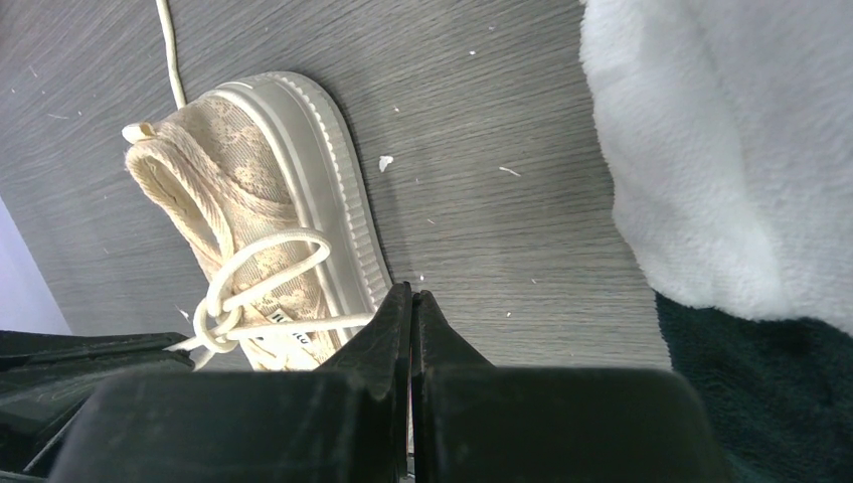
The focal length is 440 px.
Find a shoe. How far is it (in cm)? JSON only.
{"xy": [243, 165], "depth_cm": 18.3}
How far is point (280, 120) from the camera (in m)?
0.191
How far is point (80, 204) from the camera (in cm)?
42.0
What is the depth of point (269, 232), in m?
0.189
